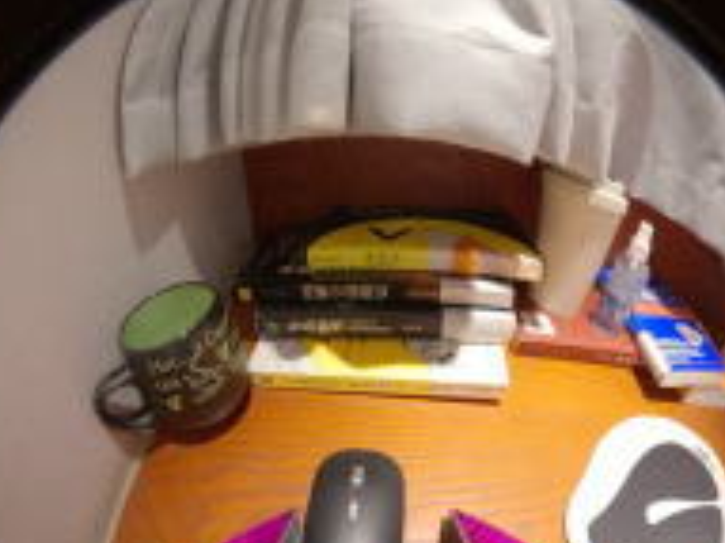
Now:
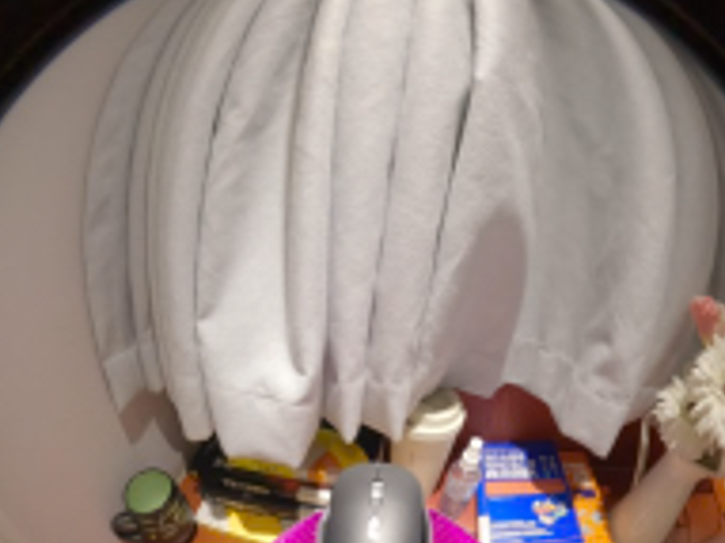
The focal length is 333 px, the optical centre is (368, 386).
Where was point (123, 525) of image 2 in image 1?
[117, 401]
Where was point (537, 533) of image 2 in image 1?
[693, 353]
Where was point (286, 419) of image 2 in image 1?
[526, 74]
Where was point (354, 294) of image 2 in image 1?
out of view
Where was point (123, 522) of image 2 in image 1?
[117, 389]
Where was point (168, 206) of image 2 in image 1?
out of view
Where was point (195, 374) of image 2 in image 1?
[346, 22]
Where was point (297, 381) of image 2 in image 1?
[535, 41]
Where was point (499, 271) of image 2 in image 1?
[641, 68]
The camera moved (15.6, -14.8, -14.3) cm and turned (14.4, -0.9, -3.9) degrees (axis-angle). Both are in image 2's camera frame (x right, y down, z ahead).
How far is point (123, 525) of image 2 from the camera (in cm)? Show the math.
Same point in image 1: (117, 401)
Lens distortion: too large to triangulate
Depth ≈ 32.4 cm
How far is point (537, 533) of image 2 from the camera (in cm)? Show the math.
Same point in image 1: (693, 353)
Lens distortion: too large to triangulate
Depth ≈ 36.7 cm
